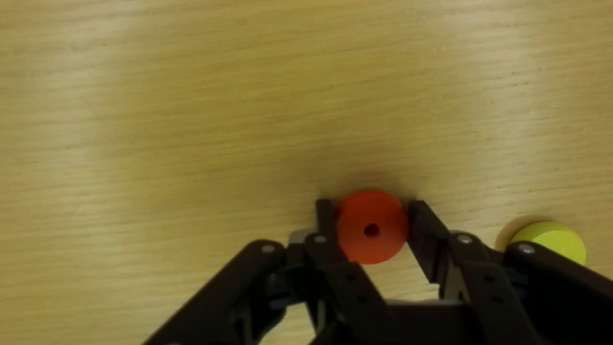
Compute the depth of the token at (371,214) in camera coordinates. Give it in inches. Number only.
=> 6.1
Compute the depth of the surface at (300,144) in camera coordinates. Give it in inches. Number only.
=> 6.3
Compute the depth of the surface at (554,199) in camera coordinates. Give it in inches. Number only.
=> 6.9
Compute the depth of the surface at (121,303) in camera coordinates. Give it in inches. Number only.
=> 7.1
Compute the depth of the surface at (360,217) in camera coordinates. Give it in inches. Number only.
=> 6.1
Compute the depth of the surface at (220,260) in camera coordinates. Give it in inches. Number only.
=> 6.9
